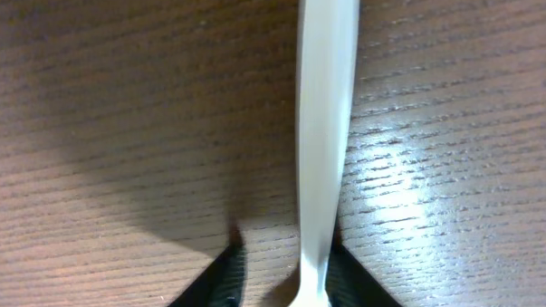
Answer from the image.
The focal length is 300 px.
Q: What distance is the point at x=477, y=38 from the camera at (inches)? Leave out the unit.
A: 2.4
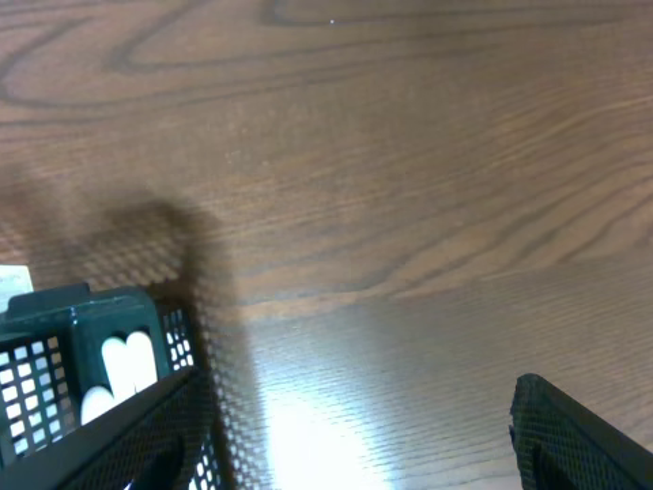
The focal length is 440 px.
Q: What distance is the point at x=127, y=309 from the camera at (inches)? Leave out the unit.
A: 15.1
